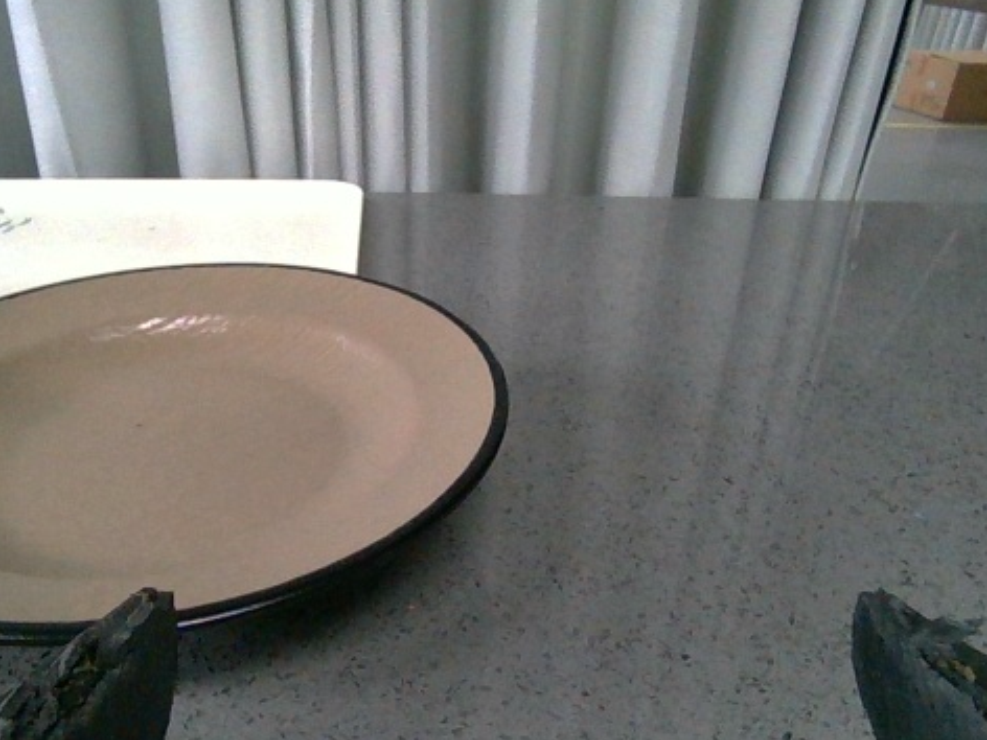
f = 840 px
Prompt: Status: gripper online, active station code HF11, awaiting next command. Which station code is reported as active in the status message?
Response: HF11

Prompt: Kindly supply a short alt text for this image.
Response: A dark-rimmed beige plate sits on a speckled grey surface in front of pale curtains.

Prompt: What is the projected distance from the fingertips to the plate at (x=136, y=429) along the approach direction in millimeters? Roughly is fine. Use a full sentence.
Response: Looking down the gripper's axis, the fingertips are behind the plate at (x=136, y=429) by 194 mm.

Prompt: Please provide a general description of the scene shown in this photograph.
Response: A round beige plate with a dark rim rests on a glossy, speckled grey surface, with part of a white, flat-looking object behind it. Pale grey curtains hang in the background, and a brown cardboard box is visible beyond them at the upper right. The dark tips of a gripper appear at the two lower corners.

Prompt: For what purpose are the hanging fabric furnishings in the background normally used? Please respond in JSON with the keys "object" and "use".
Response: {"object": "curtains", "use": "covering windows or dividing a space for privacy and light control"}

